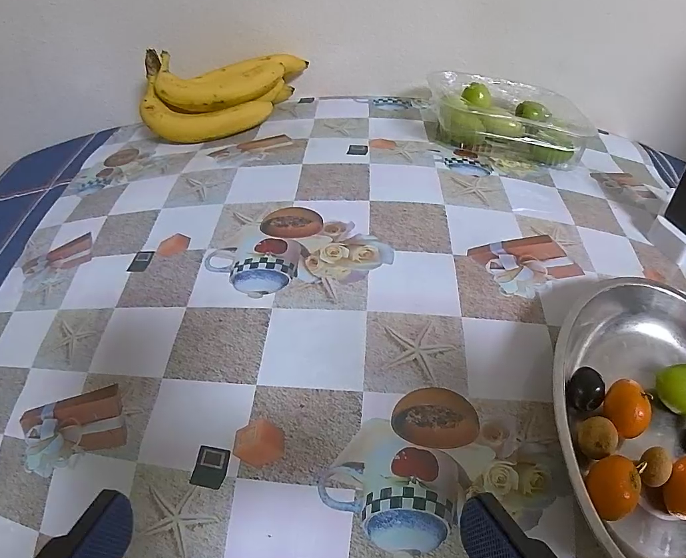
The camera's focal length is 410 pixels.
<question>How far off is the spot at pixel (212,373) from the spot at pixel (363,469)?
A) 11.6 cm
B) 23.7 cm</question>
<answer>A</answer>
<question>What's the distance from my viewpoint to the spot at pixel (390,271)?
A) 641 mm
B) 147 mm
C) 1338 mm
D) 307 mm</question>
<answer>D</answer>
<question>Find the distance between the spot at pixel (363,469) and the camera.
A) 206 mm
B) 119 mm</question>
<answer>A</answer>
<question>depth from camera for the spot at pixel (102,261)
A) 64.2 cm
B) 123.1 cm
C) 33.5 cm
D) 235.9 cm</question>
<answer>C</answer>
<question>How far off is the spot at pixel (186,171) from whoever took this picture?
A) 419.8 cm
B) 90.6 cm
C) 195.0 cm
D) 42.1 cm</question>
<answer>D</answer>
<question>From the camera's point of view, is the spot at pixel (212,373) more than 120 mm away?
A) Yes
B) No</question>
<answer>A</answer>
